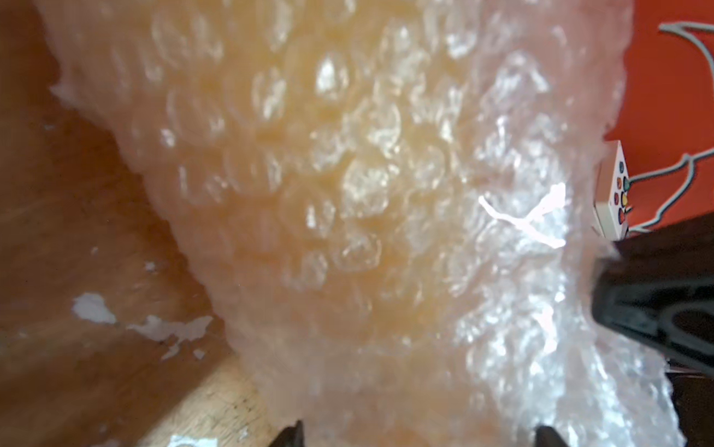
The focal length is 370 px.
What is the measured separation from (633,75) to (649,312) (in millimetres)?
500

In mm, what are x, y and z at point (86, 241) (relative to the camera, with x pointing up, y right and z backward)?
(-5, -66, -104)

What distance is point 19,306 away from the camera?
9.6cm

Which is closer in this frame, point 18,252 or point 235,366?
point 18,252

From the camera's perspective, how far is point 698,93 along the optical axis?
0.386 metres

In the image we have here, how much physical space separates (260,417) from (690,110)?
555 mm

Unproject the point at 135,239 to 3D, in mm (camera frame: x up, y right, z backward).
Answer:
(-4, -58, -110)

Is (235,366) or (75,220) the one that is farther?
(235,366)

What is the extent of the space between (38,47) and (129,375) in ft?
0.253

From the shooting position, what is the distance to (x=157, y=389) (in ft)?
0.366

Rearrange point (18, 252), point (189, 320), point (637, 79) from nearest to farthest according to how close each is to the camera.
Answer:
point (18, 252) → point (189, 320) → point (637, 79)

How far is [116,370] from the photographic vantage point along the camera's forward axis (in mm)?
106

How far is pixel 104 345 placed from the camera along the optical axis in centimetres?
10.5

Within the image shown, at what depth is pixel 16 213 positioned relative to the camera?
0.097 m

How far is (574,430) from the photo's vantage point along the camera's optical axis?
0.310 ft

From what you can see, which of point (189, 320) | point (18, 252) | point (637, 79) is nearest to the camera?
point (18, 252)

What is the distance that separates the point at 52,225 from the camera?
0.101 metres

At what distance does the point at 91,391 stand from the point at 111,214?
0.042 metres

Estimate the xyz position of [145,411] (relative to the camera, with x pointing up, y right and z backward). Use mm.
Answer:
(-48, -56, -109)

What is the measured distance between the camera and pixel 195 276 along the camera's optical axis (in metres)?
0.119

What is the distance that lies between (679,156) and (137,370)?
0.592 meters
